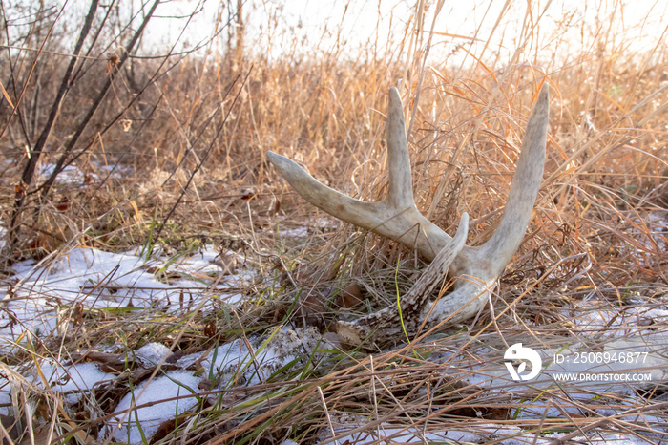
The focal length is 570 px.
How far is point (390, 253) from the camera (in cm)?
70.2
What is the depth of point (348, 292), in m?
0.66
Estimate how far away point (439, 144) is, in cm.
74.4
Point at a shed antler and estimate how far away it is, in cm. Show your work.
Location: (427, 234)
Edge pixels: (338, 324), (540, 180)
Size in the image = √((540 - 338)² + (324 - 180)²) = 248 px
Physical size ≈ 27.0 cm
Depth = focal length × physical size / size in the image = 570 × 27.0 / 248 = 62.1 cm
